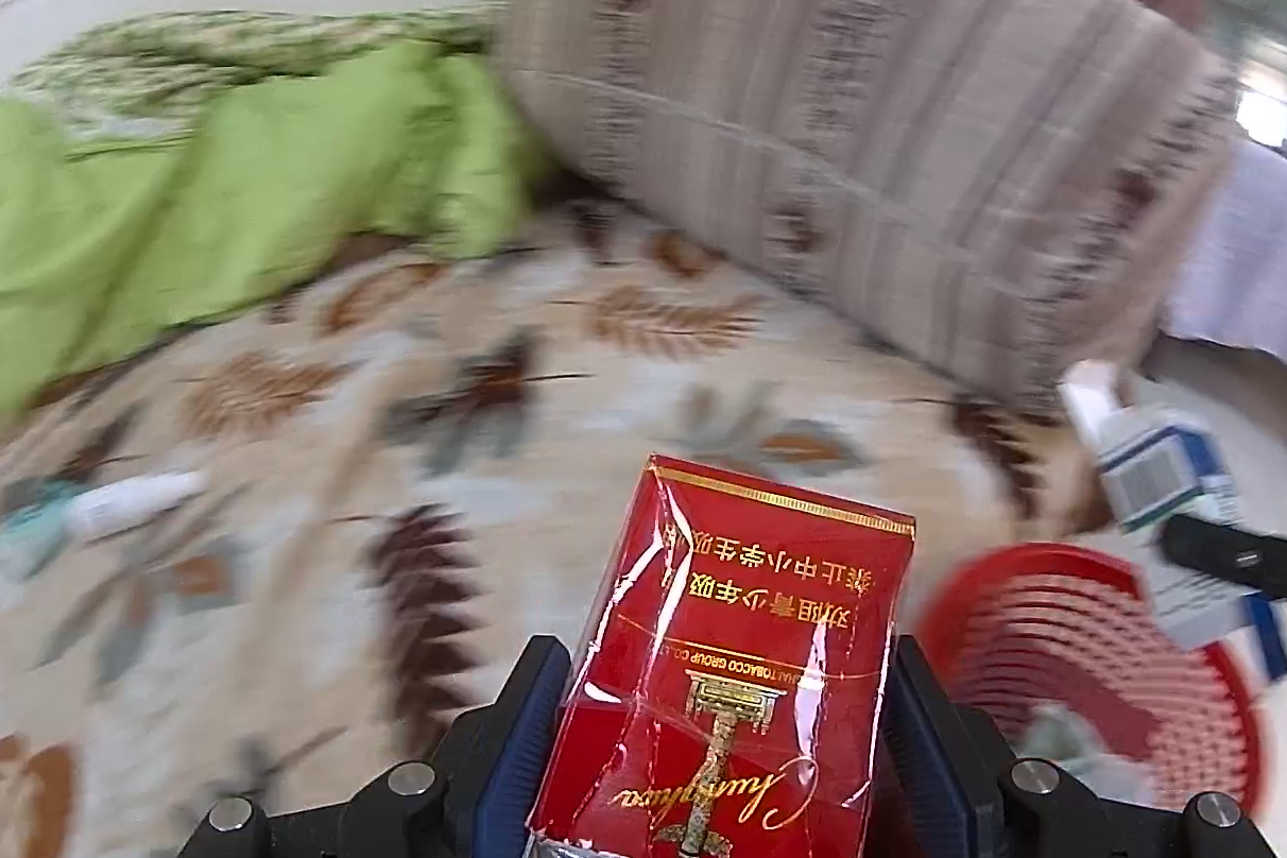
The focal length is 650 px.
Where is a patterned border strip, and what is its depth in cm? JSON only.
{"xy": [671, 475], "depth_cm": 12.5}
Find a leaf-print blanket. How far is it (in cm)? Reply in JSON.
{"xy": [417, 441], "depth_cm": 37.8}
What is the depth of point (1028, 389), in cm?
42.9
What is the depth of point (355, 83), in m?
0.555
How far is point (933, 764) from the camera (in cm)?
8.3
